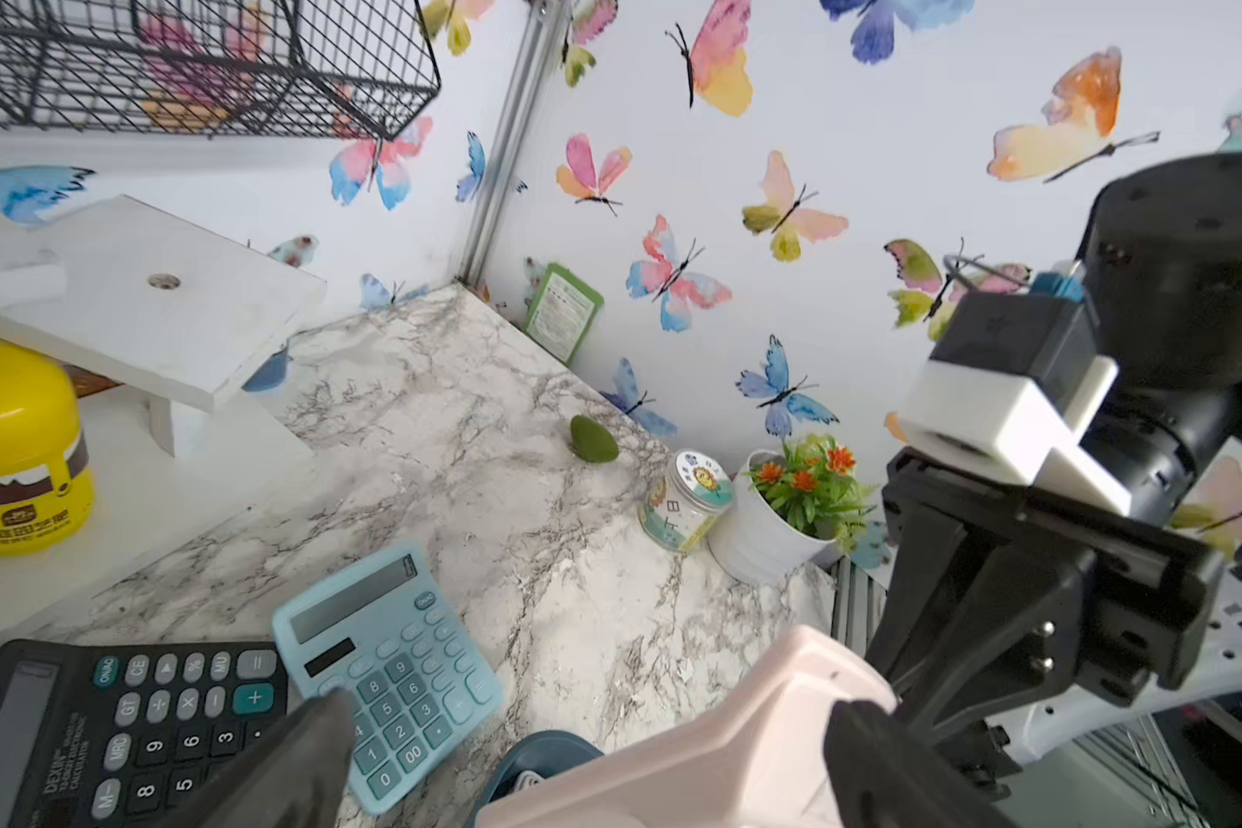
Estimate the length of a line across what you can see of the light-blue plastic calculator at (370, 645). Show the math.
Real size ≈ 14.6 cm
Opposite edges: (329, 575), (440, 761)
Apparent size = √((440 - 329)² + (761 - 575)²) = 217 px
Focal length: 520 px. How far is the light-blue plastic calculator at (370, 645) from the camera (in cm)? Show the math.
Depth = focal length · real size / apparent size = 520 · 14.6 / 217 = 35.0 cm
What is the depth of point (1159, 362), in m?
0.17
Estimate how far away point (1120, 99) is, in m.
0.48
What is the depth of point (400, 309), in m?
0.71
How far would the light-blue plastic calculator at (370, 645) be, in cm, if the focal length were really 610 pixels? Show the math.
Depth = focal length · real size / apparent size = 610 · 14.6 / 217 = 41.0 cm
